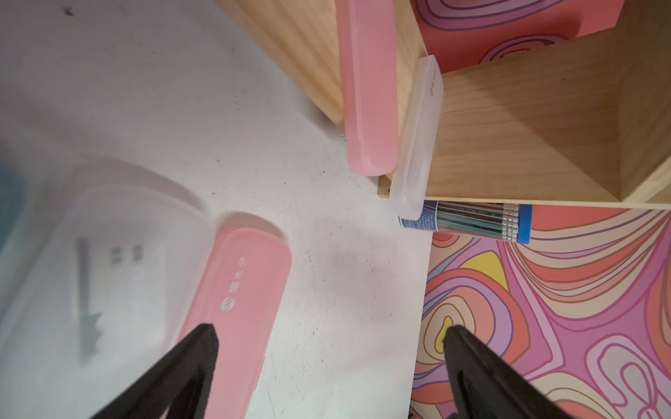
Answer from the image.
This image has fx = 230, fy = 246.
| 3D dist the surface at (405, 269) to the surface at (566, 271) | 37.3cm. |
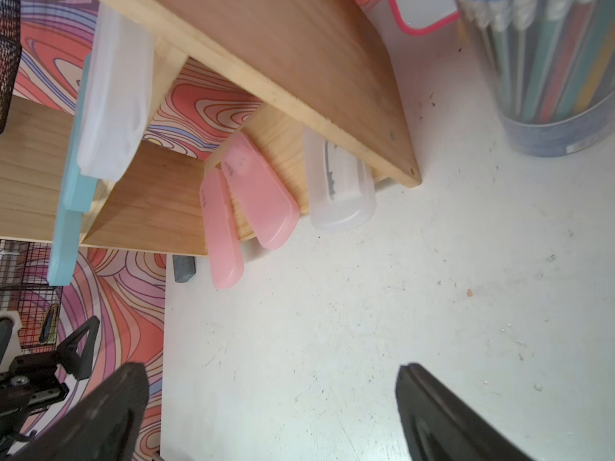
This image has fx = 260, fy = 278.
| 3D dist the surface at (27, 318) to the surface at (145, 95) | 78.2cm. |
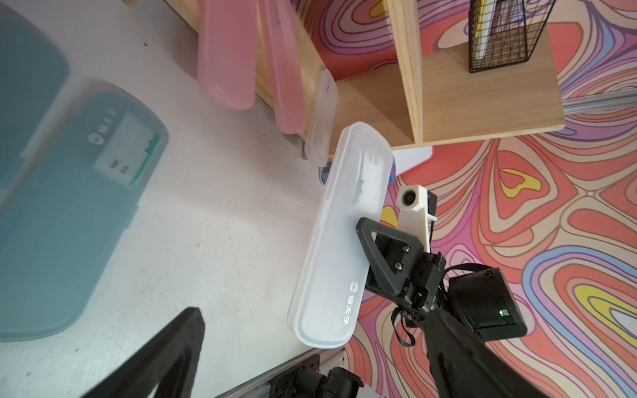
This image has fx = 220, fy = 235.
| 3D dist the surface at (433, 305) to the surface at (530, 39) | 46.5cm. |
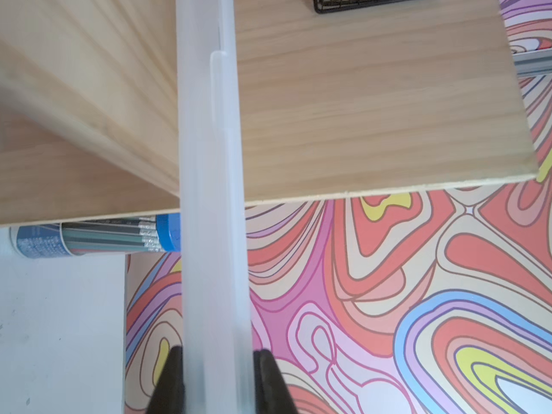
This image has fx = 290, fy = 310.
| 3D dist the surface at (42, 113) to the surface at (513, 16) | 70.4cm. |
